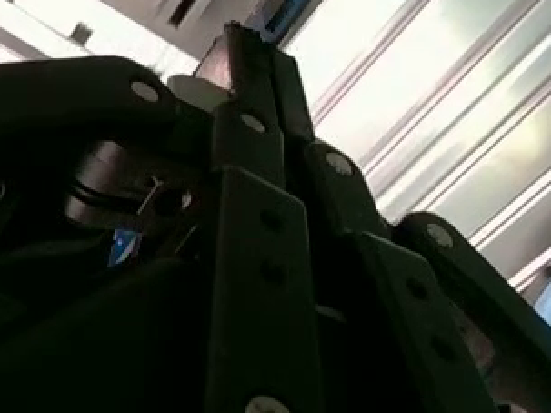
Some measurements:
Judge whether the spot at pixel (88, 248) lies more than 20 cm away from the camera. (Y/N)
N.
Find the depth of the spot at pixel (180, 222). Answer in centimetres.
11.0 cm.
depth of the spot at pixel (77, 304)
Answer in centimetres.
7.8 cm.
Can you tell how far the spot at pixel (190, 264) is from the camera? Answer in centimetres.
9.3 cm.
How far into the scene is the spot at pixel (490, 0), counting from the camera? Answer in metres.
0.329 m.
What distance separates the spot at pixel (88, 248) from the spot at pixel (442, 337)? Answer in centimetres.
5.3 cm.
